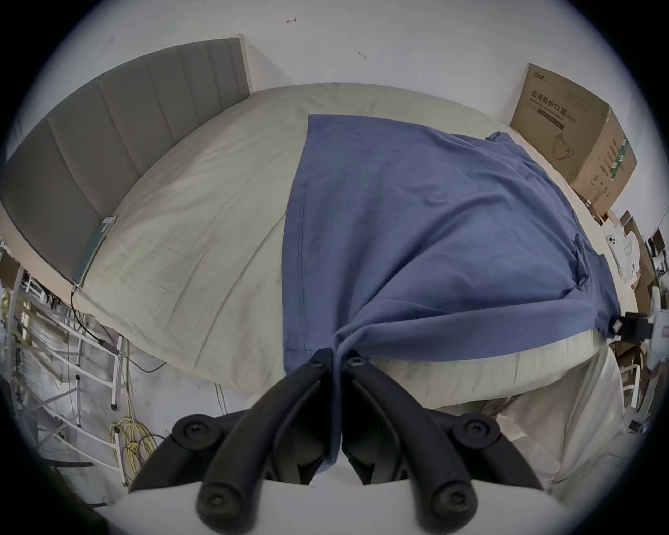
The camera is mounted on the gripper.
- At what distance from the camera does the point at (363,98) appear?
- 48.4 centimetres.
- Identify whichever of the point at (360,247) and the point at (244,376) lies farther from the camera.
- The point at (360,247).
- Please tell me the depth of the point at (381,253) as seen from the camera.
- 16.6 centimetres.
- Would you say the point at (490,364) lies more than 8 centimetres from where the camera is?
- Yes.
